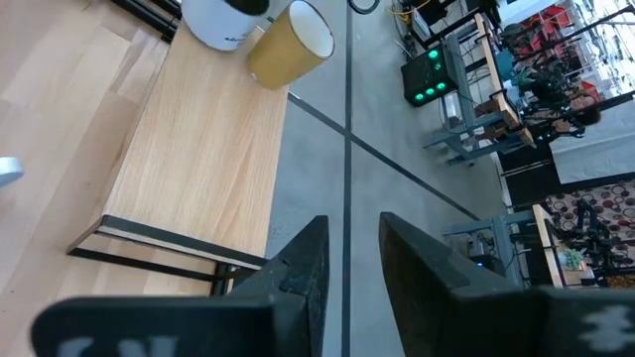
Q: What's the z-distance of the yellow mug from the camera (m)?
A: about 0.453 metres
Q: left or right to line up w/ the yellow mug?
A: left
